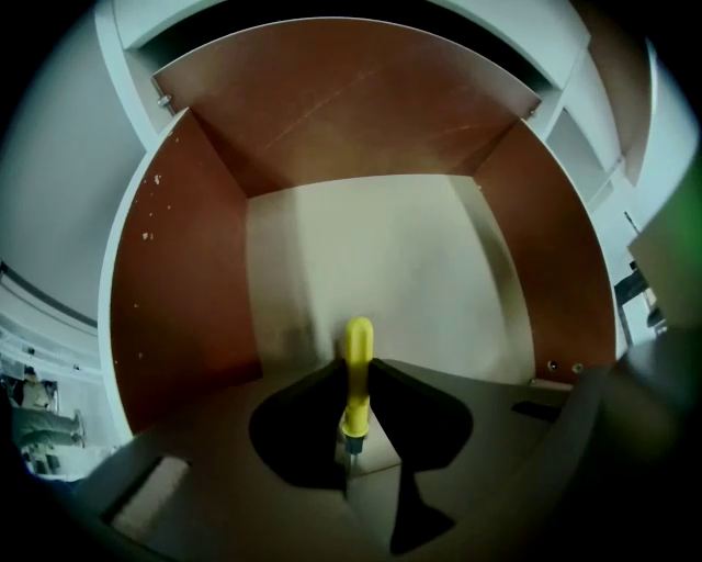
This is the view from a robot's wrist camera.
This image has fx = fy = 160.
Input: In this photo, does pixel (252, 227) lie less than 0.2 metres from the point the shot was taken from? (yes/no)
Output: yes
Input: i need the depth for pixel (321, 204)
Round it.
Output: about 0.15 metres
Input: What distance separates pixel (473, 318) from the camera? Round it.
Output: about 0.14 metres
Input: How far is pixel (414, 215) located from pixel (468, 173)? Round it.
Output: about 0.12 metres
